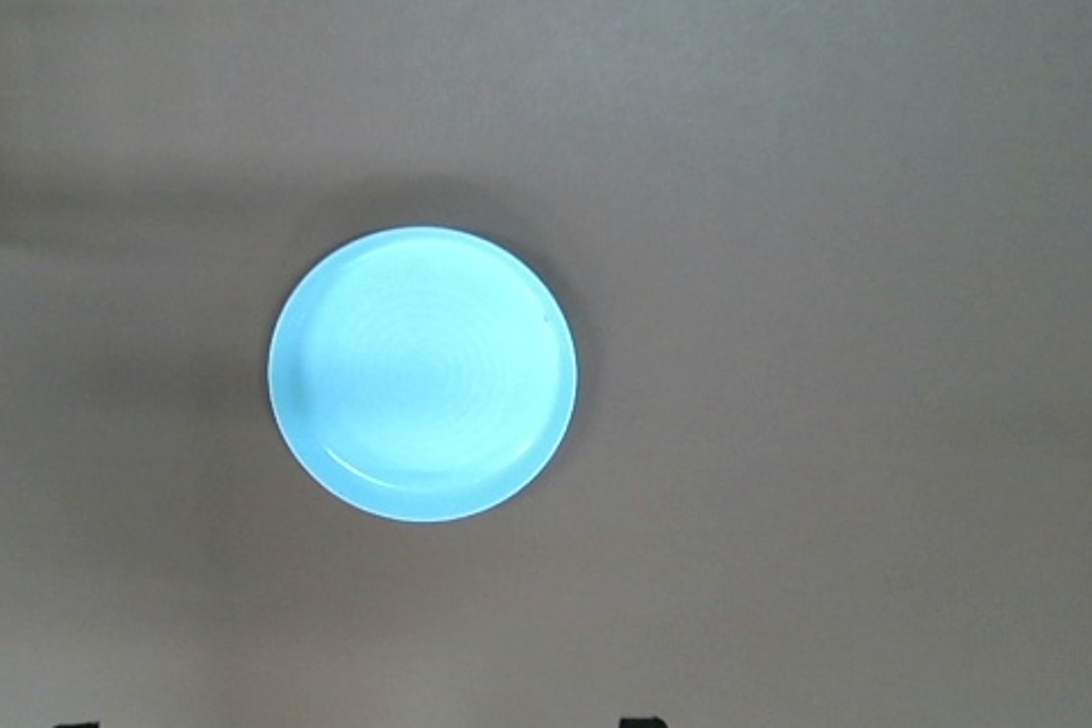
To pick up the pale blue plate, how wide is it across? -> Roughly 18.4 cm.
